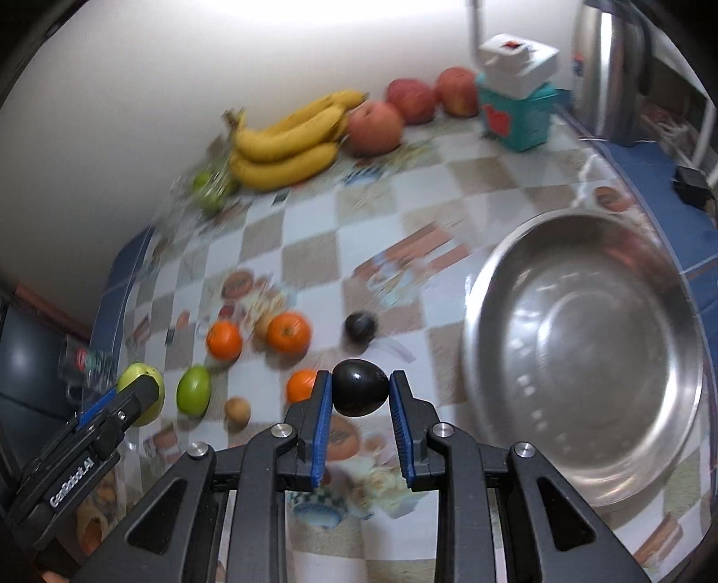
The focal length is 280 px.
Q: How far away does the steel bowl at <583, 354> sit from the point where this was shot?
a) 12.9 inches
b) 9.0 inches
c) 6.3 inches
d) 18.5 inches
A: c) 6.3 inches
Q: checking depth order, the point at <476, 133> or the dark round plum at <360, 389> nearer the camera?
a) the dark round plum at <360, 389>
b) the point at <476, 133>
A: a) the dark round plum at <360, 389>
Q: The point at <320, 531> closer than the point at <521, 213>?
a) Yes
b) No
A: a) Yes
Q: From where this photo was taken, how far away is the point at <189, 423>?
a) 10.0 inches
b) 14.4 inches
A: a) 10.0 inches
